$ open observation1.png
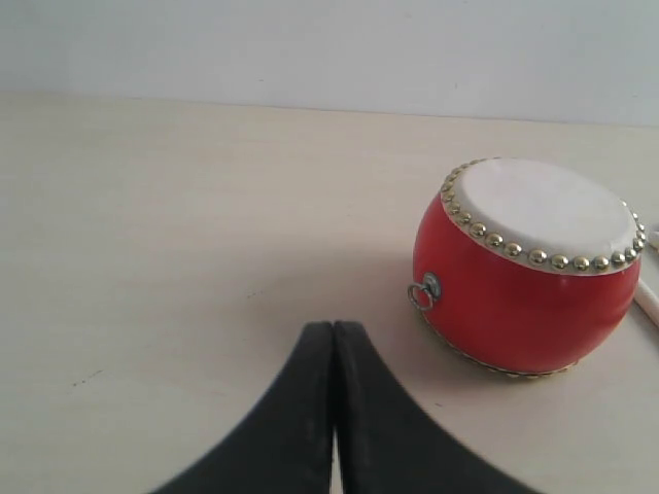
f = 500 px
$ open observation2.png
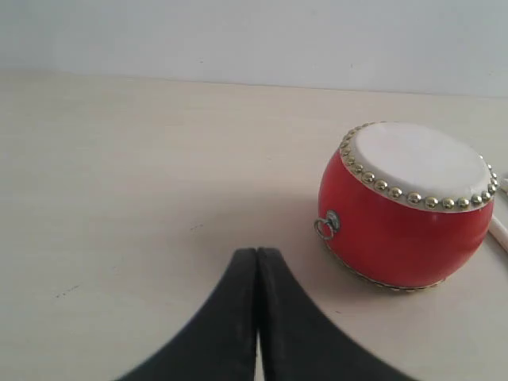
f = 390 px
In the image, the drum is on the right.
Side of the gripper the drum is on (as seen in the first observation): right
